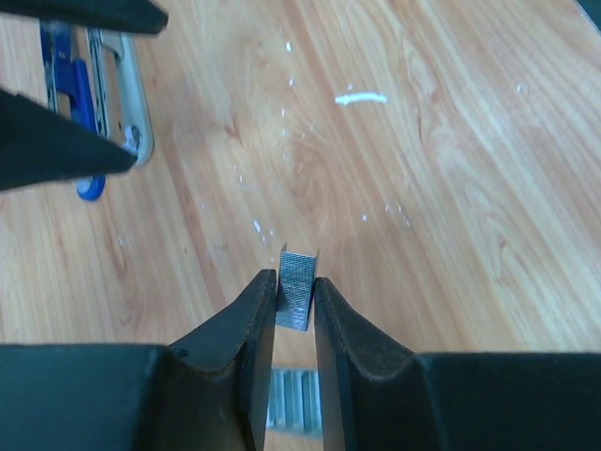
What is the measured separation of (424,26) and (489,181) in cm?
9.8

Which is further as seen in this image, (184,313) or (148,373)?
(184,313)

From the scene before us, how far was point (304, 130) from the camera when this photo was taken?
263mm

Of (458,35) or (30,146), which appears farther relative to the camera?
(458,35)

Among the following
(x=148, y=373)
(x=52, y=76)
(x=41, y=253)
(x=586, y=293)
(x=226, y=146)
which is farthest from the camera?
(x=41, y=253)

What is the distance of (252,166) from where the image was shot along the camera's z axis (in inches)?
11.15

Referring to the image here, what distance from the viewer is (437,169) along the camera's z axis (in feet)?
0.712

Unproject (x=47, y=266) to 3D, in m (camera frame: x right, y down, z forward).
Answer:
(-0.267, 0.044, 0.413)

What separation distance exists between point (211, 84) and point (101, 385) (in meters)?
0.311

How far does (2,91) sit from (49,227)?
261 millimetres

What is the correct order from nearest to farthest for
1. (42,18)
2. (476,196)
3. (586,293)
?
(42,18), (586,293), (476,196)

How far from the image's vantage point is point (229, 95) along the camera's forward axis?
0.301 m

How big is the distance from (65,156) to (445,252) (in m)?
0.196

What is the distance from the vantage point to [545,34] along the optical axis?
0.642 feet

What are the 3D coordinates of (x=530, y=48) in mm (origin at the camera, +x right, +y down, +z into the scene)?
(114, -88, 199)

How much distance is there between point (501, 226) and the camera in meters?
0.198

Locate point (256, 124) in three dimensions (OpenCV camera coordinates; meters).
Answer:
(-0.031, -0.071, 0.285)

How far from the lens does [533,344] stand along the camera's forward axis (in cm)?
18.6

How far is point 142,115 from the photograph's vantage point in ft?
1.123

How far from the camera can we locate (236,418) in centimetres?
6.3

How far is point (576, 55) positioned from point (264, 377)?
202mm

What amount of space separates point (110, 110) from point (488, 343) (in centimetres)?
32.6

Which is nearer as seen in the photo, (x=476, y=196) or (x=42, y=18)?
(x=42, y=18)
